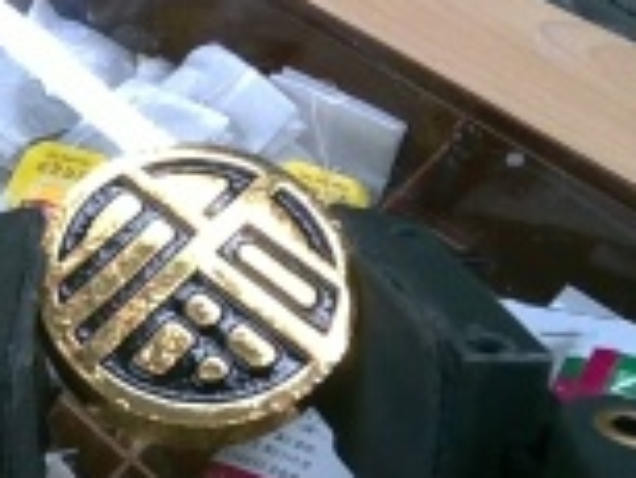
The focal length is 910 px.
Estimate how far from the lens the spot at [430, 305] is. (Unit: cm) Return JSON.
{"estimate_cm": 8.4}
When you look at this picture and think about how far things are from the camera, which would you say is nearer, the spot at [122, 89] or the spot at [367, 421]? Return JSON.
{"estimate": "spot at [367, 421]"}
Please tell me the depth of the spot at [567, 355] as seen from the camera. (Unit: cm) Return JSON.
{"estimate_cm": 22.1}
